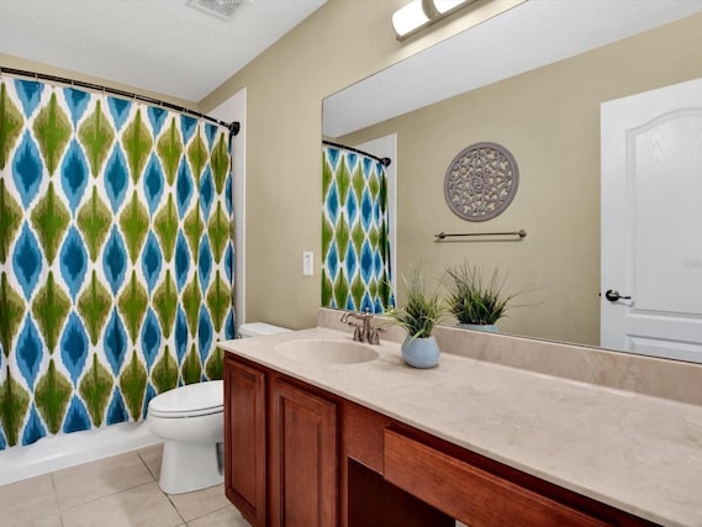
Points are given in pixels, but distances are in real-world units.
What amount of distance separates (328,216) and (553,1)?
121cm

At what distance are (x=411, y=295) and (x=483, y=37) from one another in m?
0.93

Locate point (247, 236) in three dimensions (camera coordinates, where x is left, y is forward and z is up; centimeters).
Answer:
(68, 261, 18)

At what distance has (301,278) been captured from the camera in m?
2.18

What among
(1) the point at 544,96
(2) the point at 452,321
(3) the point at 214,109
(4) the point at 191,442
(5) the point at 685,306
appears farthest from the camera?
(3) the point at 214,109

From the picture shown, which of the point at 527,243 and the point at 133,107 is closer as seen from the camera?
the point at 527,243

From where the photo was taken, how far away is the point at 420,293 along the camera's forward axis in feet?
4.88

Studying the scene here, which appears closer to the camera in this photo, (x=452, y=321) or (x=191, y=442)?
(x=452, y=321)

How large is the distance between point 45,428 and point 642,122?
2.81 meters

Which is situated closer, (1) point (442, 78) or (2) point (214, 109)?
(1) point (442, 78)

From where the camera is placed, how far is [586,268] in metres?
1.19

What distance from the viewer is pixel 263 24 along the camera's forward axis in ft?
7.03

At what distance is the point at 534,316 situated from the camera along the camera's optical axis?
1.30 meters

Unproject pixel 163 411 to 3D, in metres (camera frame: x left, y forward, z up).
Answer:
(0.87, 1.82, -0.69)

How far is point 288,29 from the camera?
2208 mm

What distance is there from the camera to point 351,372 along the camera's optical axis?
4.14 feet

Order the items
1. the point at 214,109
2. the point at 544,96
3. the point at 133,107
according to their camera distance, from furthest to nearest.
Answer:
the point at 214,109 → the point at 133,107 → the point at 544,96

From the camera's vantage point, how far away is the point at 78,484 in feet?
6.39

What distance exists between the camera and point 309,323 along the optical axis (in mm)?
2133

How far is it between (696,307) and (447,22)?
1216 millimetres

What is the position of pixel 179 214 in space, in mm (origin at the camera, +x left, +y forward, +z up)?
(1060, 2427, 304)

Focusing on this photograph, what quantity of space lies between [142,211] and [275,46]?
4.06 ft

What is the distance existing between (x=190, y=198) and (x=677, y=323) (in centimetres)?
239
